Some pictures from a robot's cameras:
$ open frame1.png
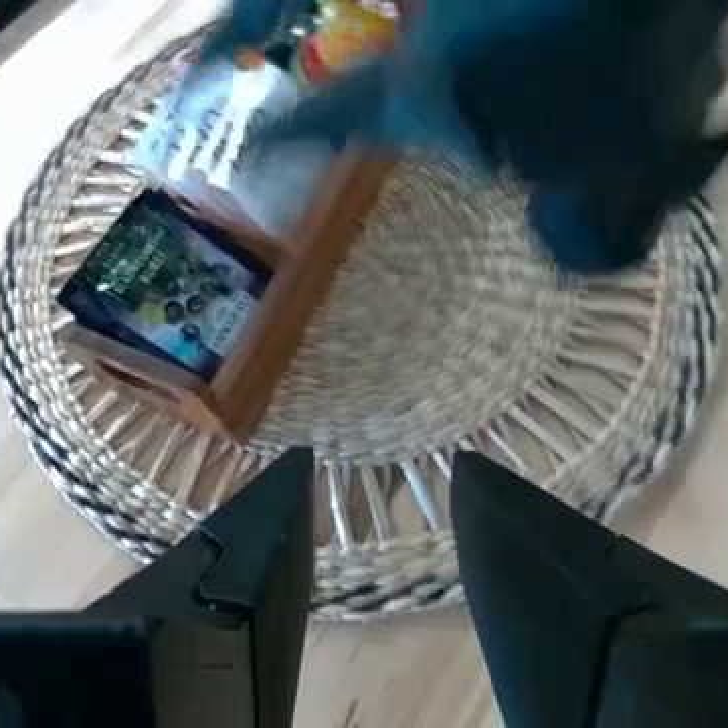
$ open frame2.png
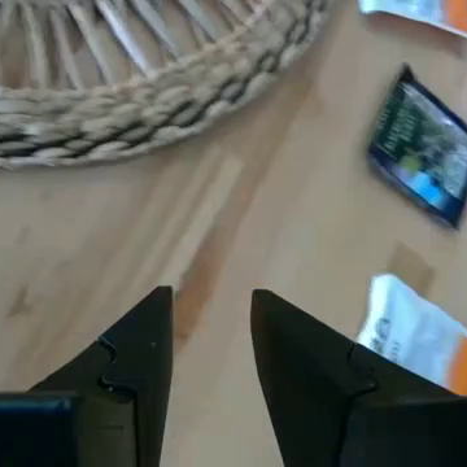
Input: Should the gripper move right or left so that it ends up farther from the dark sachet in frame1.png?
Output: right
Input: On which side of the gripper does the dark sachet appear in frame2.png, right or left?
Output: right
